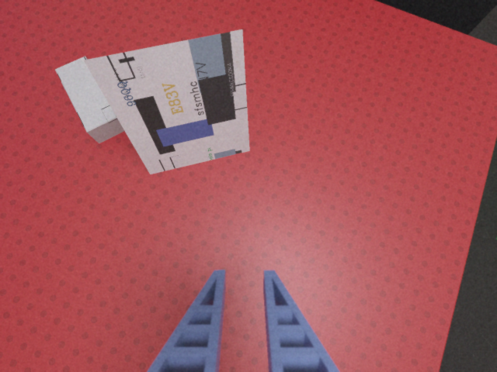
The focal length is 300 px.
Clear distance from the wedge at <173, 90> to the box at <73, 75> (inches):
1.0
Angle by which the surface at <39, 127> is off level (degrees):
0
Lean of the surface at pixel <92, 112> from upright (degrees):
90
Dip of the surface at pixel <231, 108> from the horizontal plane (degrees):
75
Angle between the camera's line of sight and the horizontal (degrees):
74
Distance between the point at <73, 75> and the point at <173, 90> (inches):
6.2
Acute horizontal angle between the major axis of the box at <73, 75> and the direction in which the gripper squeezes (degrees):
59
